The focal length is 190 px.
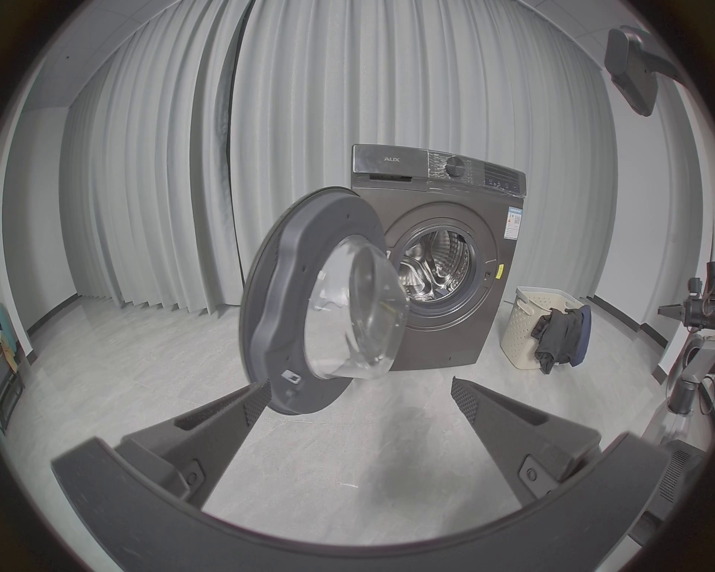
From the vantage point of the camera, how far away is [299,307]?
0.244 metres

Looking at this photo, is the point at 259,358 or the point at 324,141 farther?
the point at 324,141

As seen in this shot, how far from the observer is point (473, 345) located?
73.3 centimetres

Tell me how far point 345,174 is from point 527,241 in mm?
1363

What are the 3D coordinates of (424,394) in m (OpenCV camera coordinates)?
(0.267, 0.427, 0.682)

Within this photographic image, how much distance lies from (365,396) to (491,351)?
28.14 inches

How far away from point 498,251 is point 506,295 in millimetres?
1072

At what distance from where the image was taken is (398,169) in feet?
1.549

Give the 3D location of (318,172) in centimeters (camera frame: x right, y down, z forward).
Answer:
(-21.1, -61.5, 95.7)

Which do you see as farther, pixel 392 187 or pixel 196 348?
pixel 196 348

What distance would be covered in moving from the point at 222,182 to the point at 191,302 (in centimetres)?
78.4

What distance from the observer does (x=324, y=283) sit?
0.901 feet

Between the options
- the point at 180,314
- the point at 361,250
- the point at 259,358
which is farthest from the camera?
the point at 180,314

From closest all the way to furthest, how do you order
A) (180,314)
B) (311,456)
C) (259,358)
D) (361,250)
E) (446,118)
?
1. (259,358)
2. (361,250)
3. (311,456)
4. (446,118)
5. (180,314)

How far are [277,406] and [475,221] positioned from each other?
68.7cm

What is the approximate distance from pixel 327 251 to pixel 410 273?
69.5 centimetres

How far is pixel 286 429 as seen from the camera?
539 millimetres

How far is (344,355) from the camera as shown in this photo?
0.907 feet

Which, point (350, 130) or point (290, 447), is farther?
point (350, 130)

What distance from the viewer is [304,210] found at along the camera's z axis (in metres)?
0.238

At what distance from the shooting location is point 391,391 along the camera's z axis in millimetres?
702

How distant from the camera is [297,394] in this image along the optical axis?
0.265m

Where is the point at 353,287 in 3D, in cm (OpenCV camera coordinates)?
(-0.6, 0.3, 29.0)
